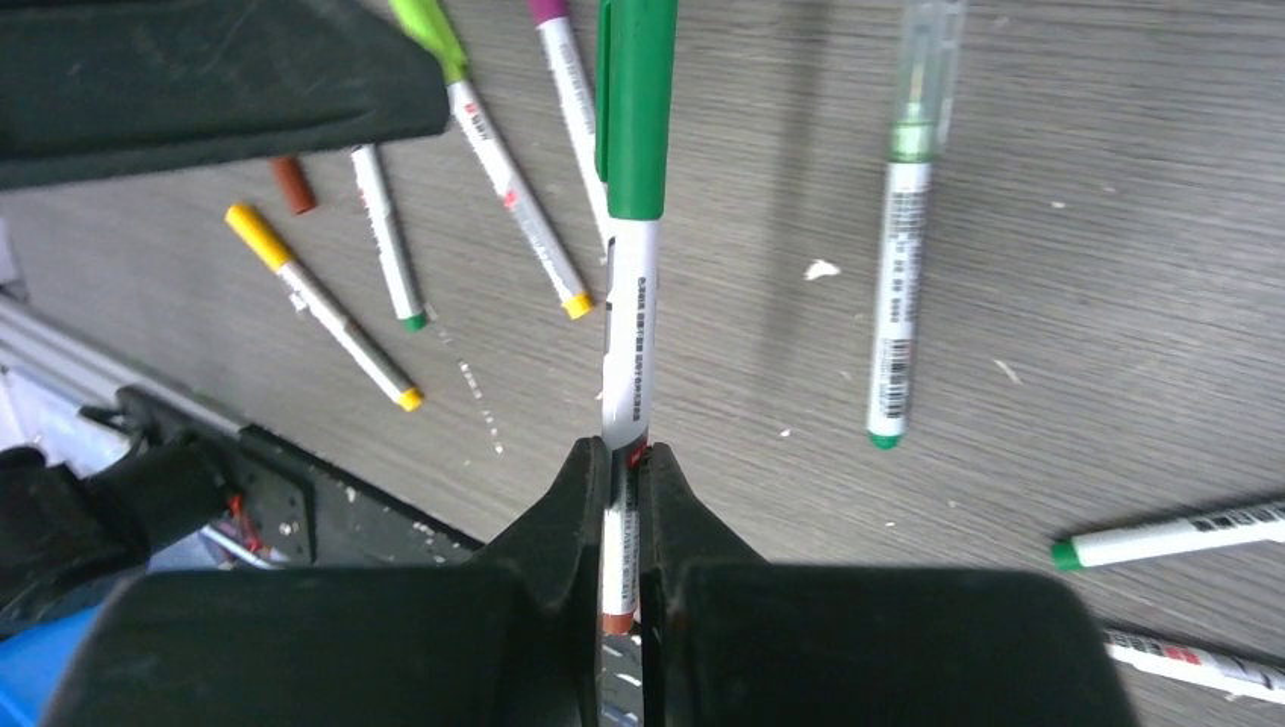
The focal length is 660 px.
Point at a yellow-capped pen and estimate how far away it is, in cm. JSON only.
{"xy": [320, 312], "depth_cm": 33.3}
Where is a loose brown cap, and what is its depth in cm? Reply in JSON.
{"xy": [294, 185], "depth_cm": 31.2}
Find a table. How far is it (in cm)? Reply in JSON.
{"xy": [1090, 184], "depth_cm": 17.5}
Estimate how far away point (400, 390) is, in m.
0.330
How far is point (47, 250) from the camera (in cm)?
47.0
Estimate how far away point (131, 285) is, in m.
0.433
